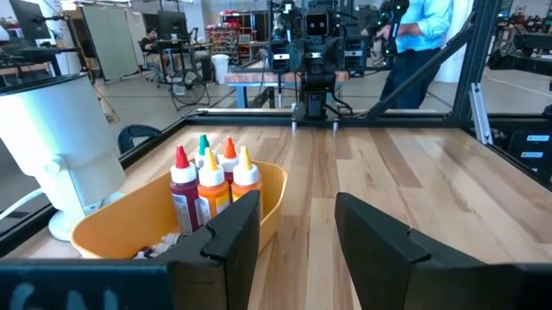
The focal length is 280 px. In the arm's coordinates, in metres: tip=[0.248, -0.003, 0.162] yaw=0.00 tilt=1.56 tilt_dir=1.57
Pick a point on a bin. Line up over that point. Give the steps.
Bin: pixel (129, 225)
Spot straight below the gripper: below the picture
Gap right in the picture ≈ -0.178 m
Gap up in the picture ≈ 0.166 m
Picture right, in the arm's axes = (cos(yaw), sin(yaw)) = (cos(0.00), sin(0.00)) = (1.000, 0.000)
Picture up, in the arm's axes = (-sin(yaw), cos(yaw)) = (0.000, 1.000)
Move = gap right · picture right + gap up · picture up = -0.178 · (1.000, 0.000) + 0.166 · (0.000, 1.000) = (-0.178, 0.166) m
Goal = tip + move = (0.248, -0.003) + (-0.178, 0.166) = (0.070, 0.163) m
Length of the move = √((-0.178)² + 0.166²) = 0.243 m
Lined up before moving (within 0.02 m)? 0.243 ≥ 0.02, so no
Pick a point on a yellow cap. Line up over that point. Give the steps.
Yellow cap: pixel (244, 153)
Spot straight below the gripper: below the picture
Gap right in the picture ≈ -0.047 m
Gap up in the picture ≈ 0.190 m
Picture right, in the arm's axes = (cos(yaw), sin(yaw)) = (cos(0.00), sin(0.00)) = (1.000, 0.000)
Picture up, in the arm's axes = (-sin(yaw), cos(yaw)) = (0.000, 1.000)
Move = gap right · picture right + gap up · picture up = -0.047 · (1.000, 0.000) + 0.190 · (0.000, 1.000) = (-0.047, 0.190) m
Goal = tip + move = (0.248, -0.003) + (-0.047, 0.190) = (0.201, 0.187) m
Length of the move = √((-0.047)² + 0.190²) = 0.196 m
Lined up before moving (within 0.02 m)? 0.196 ≥ 0.02, so no
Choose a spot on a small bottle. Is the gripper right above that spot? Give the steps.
Small bottle: pixel (186, 201)
Spot straight below the gripper: below the picture
Gap right in the picture ≈ -0.119 m
Gap up in the picture ≈ 0.190 m
Picture right, in the arm's axes = (cos(yaw), sin(yaw)) = (cos(0.00), sin(0.00)) = (1.000, 0.000)
Picture up, in the arm's axes = (-sin(yaw), cos(yaw)) = (0.000, 1.000)
Move = gap right · picture right + gap up · picture up = -0.119 · (1.000, 0.000) + 0.190 · (0.000, 1.000) = (-0.119, 0.190) m
Goal = tip + move = (0.248, -0.003) + (-0.119, 0.190) = (0.129, 0.187) m
Length of the move = √((-0.119)² + 0.190²) = 0.224 m
Lined up (within 0.02 m)? 0.224 ≥ 0.02, so no
